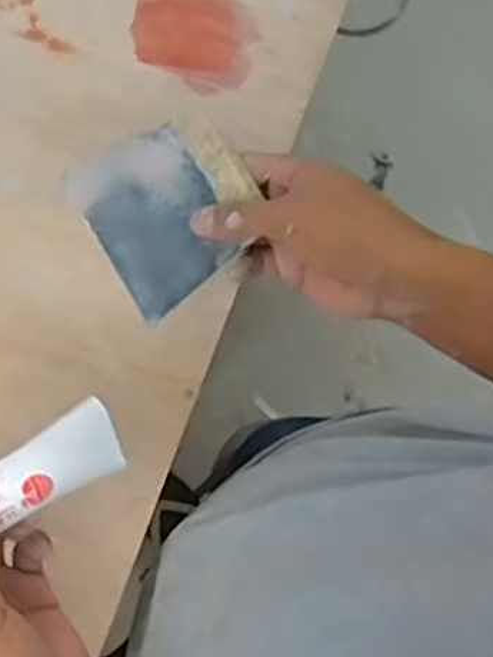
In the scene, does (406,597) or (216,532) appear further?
(216,532)

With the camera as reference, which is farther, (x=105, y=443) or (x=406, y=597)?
(x=105, y=443)

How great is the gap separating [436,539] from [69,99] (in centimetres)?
41.5

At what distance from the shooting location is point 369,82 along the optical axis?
164.7 cm

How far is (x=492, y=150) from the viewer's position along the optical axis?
1.667m

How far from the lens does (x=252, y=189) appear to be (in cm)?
51.2

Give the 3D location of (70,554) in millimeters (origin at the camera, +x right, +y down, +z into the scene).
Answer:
(-116, 150, 532)

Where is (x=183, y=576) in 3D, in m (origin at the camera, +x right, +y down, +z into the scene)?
(-0.040, 0.152, 0.502)

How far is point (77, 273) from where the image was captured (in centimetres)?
57.1

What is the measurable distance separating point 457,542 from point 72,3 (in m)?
0.483

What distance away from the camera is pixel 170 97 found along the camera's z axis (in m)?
0.621

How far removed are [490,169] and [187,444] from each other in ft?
2.611

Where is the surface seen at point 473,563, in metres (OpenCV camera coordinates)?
(0.084, 0.090, 0.329)

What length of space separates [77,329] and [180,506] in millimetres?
807

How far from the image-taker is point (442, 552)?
1.131 feet

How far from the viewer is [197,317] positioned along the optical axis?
587 mm

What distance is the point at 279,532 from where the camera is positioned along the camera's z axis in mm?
439

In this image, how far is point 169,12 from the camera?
633mm

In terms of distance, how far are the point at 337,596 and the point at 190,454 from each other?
3.436 ft

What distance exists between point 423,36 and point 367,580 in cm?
143.3
